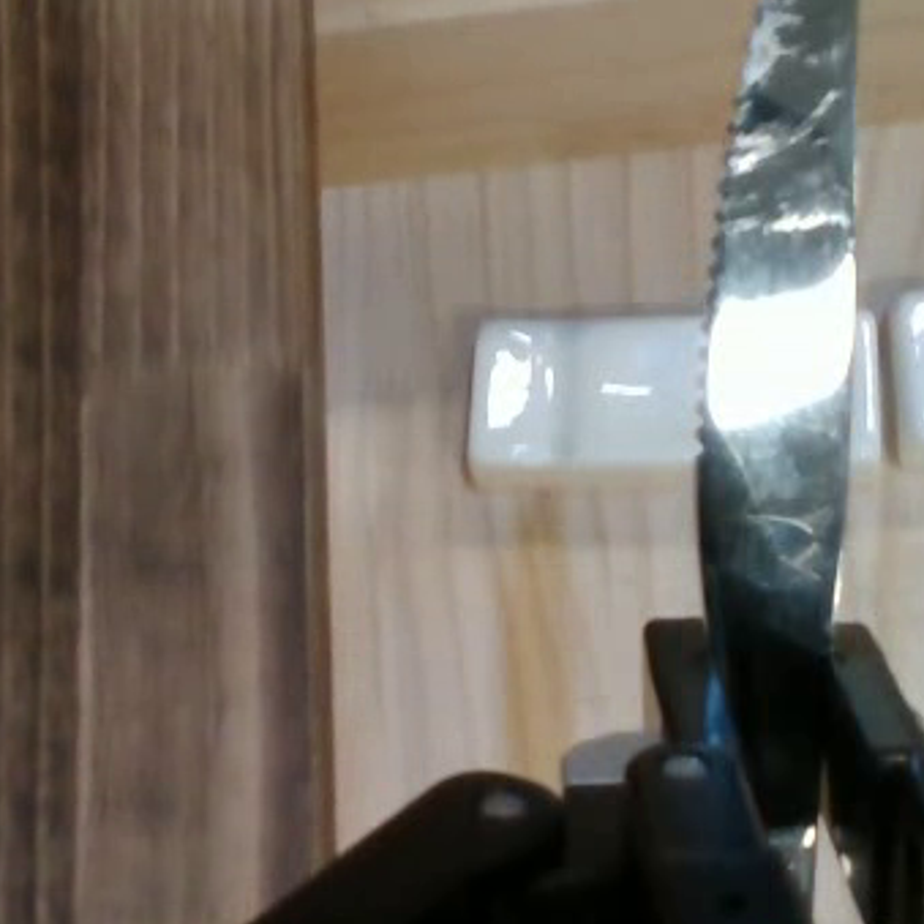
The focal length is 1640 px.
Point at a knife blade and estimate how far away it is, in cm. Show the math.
Location: (780, 312)
Edges: (708, 338), (852, 345)
Apparent size = √((852 − 708)² + (345 − 338)²) = 144 px
Physical size ≈ 1.4 cm
Depth = focal length × physical size ÷ apparent size = 1640 × 1.4 ÷ 144 = 15.9 cm
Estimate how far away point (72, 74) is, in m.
0.37
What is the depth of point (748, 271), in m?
0.16
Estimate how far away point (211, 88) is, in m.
0.36
